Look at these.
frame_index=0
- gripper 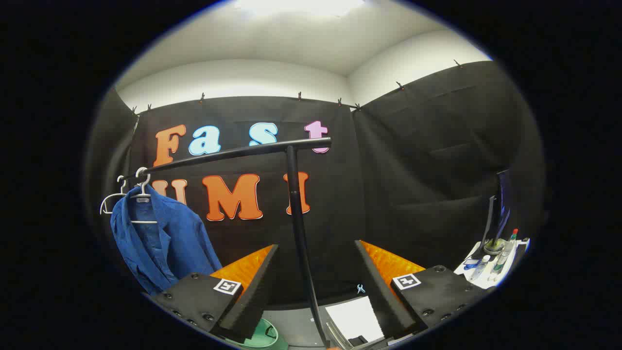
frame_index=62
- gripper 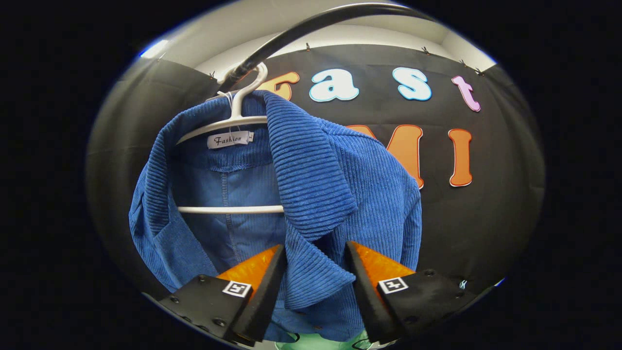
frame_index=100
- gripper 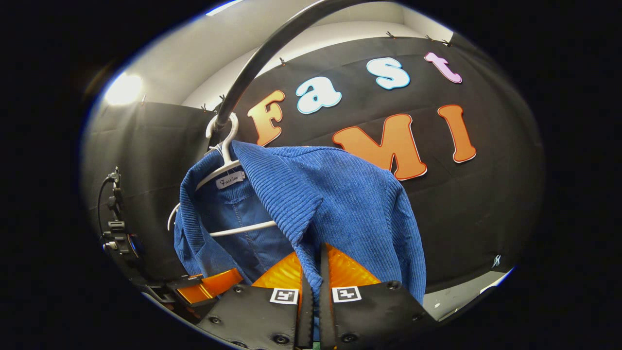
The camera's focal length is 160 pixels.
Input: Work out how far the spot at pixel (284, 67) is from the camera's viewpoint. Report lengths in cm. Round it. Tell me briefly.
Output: 75 cm.
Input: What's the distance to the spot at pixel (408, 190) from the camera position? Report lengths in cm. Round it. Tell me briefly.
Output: Close to 63 cm.
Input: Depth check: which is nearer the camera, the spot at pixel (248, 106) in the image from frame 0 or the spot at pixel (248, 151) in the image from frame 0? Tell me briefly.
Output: the spot at pixel (248, 151) in the image from frame 0
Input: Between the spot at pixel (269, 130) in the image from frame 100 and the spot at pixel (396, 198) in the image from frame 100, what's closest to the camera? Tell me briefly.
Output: The spot at pixel (396, 198) in the image from frame 100.
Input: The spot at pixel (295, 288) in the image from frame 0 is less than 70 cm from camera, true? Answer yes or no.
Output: No.
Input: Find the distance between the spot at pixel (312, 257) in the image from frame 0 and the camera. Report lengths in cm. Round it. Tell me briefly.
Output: 107 cm, roughly.
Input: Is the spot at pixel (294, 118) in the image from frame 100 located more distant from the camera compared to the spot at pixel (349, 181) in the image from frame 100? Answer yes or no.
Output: Yes.
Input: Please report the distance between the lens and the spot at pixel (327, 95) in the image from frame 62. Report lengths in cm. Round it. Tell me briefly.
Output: 66 cm, roughly.
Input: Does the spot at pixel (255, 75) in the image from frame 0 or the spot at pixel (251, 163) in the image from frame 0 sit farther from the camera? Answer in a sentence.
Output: The spot at pixel (255, 75) in the image from frame 0 is the more distant one.
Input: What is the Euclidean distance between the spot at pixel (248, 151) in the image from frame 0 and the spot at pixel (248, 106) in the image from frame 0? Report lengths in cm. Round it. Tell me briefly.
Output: Approximately 101 cm.
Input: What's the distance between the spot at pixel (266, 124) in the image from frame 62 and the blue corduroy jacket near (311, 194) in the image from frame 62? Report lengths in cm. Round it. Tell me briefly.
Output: Estimated: 10 cm.
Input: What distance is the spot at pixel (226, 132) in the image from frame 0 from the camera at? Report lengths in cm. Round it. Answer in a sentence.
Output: The spot at pixel (226, 132) in the image from frame 0 sits about 92 cm away.
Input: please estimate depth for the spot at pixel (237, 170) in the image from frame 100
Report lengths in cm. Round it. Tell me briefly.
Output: Depth: 20 cm.
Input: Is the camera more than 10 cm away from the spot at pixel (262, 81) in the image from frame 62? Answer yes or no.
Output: Yes.
